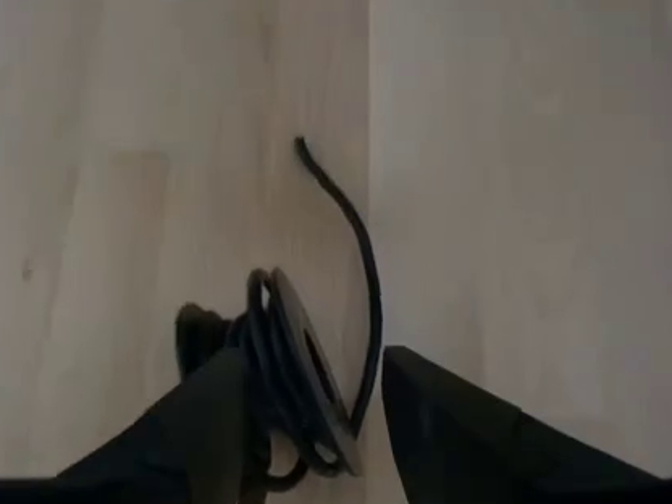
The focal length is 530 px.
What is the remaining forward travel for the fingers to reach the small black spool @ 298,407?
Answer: The small black spool @ 298,407: 2.8 centimetres.
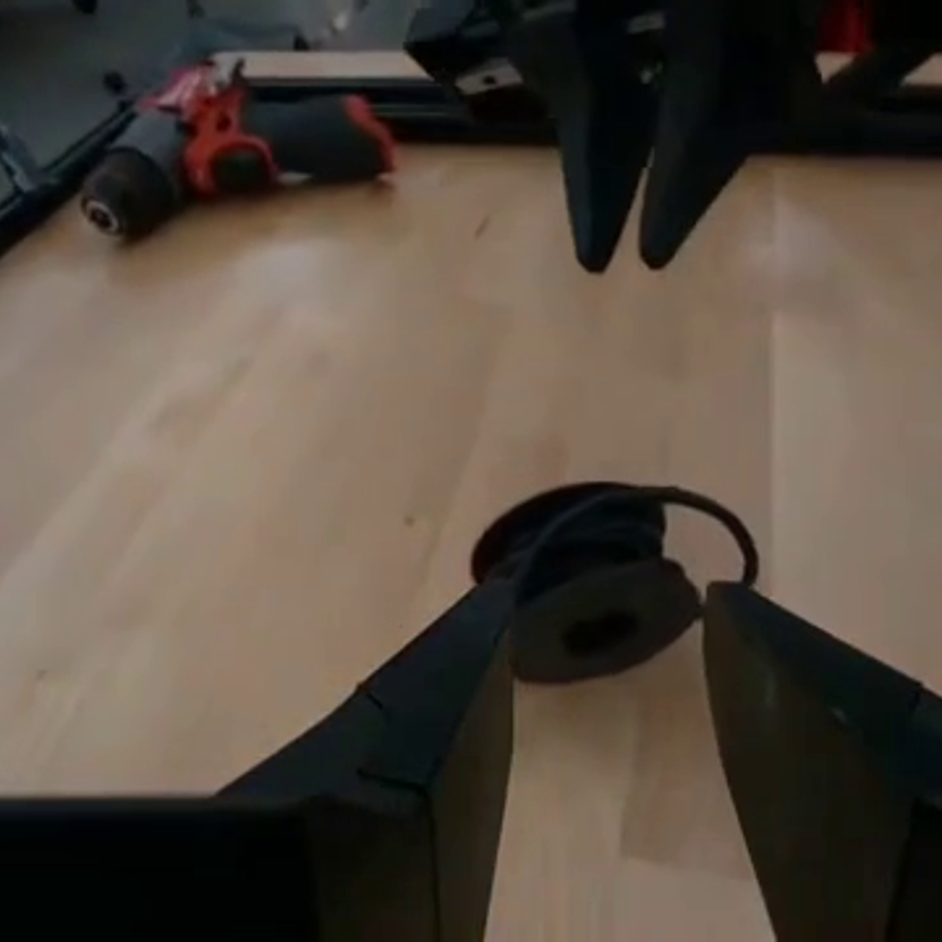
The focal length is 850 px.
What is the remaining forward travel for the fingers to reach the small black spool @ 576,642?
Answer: The small black spool @ 576,642: 14.3 centimetres.
